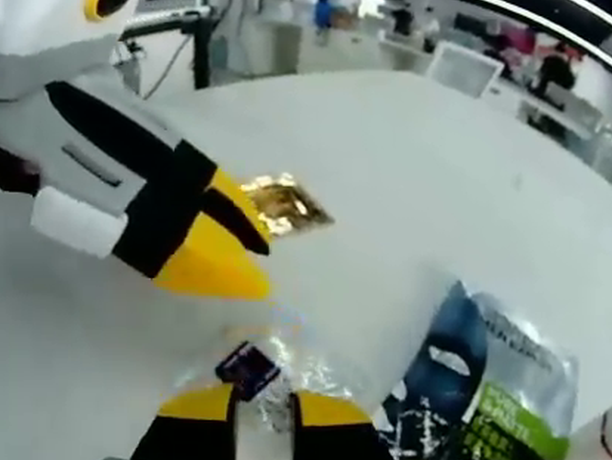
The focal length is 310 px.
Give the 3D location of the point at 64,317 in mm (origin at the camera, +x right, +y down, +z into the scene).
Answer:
(-125, 45, 123)

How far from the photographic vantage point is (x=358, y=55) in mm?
2184

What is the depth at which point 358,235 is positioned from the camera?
0.675ft

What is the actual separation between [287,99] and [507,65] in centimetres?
379.8

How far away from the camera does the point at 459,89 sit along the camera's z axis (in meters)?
1.46

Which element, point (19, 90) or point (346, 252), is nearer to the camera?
point (19, 90)

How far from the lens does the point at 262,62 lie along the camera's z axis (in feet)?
9.70

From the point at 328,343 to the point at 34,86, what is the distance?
16.3 centimetres

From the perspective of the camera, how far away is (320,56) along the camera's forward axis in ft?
7.72

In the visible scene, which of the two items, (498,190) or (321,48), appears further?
(321,48)

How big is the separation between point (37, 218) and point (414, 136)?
15.61 inches

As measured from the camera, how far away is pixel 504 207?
0.906ft

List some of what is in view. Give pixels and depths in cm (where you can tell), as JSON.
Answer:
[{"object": "gold foil sachet", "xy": [284, 201], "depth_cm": 22.4}, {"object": "dark blue-green sachet pack", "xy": [485, 398], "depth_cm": 11.9}, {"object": "small clear packet", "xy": [253, 369]}]

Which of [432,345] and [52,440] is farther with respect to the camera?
[432,345]

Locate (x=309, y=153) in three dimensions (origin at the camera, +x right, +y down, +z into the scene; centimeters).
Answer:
(0.5, -7.3, 29.1)

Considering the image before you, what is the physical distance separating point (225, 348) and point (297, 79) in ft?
1.76

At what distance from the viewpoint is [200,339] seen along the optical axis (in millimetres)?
132

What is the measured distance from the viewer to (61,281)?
0.457 ft
